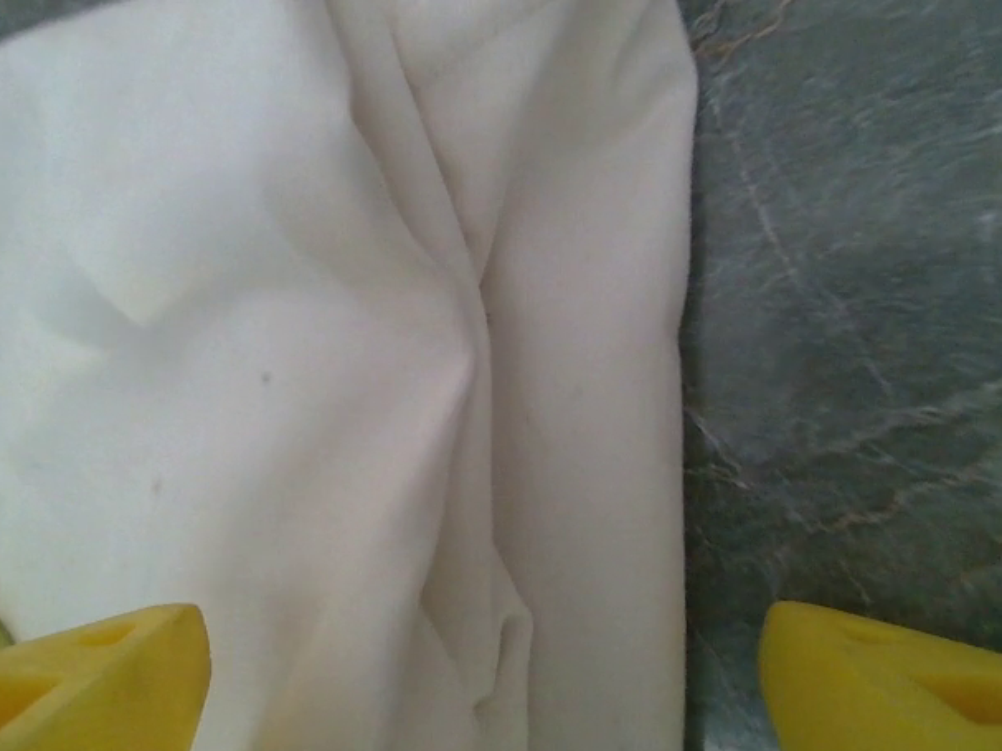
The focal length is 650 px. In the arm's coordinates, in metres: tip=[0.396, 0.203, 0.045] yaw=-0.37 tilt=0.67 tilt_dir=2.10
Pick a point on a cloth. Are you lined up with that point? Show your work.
Cloth: pixel (387, 408)
Where the gripper would land, going straight down: (509, 614)
Gap right in the image: about -0.019 m
Gap up in the image: about 0.031 m
Image right, in the arm's axes = (cos(yaw), sin(yaw)) = (cos(-0.37), sin(-0.37)) = (0.932, -0.362)
Image up, in the arm's axes = (-sin(yaw), cos(yaw)) = (0.362, 0.932)
Move = gap right * image right + gap up * image up = -0.019 * (0.932, -0.362) + 0.031 * (0.362, 0.932) = (-0.006, 0.036) m
Goal = tip + move = (0.396, 0.203) + (-0.006, 0.036) = (0.390, 0.239) m
Length of the move = sqrt((-0.006)^2 + 0.036^2) = 0.036 m
Lined up (within 0.02 m)? 0.036 >= 0.02, so no
